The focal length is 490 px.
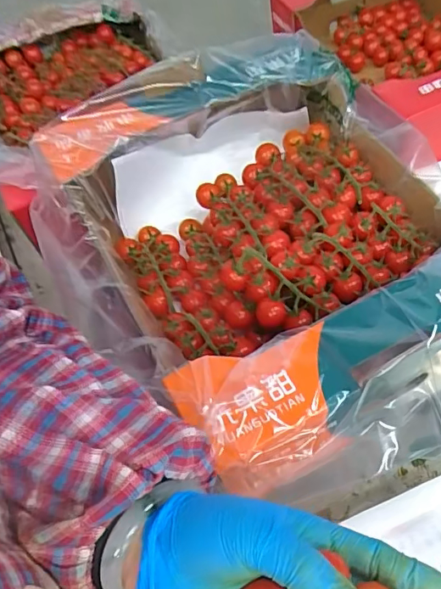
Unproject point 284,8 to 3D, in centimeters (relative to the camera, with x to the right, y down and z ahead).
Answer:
(11.6, -43.1, 86.1)

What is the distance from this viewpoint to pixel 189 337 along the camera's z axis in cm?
43.7

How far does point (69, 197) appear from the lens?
49.4 centimetres

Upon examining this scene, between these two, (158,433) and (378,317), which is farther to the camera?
(378,317)

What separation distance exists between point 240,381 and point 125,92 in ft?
1.099

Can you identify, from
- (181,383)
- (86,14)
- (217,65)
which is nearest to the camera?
(181,383)

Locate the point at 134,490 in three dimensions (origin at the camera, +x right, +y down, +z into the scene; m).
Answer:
(-0.036, 0.090, 0.213)

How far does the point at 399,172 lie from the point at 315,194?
3.22 inches

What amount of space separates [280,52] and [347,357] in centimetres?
36.5

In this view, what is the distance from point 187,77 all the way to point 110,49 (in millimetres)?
396

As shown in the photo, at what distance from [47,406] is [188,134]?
0.391 m

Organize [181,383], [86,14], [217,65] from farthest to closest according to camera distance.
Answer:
[86,14] → [217,65] → [181,383]

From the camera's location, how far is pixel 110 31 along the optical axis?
0.874 m

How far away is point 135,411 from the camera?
256 mm

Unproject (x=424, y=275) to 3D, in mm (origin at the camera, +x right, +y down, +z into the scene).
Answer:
(153, -10, 349)

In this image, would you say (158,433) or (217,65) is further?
(217,65)

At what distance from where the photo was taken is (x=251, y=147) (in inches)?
23.18

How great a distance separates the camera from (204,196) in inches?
19.83

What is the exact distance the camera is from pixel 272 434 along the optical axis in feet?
1.007

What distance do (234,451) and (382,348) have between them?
0.402 feet

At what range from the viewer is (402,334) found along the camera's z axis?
0.321 meters

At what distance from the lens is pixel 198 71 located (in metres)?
0.522
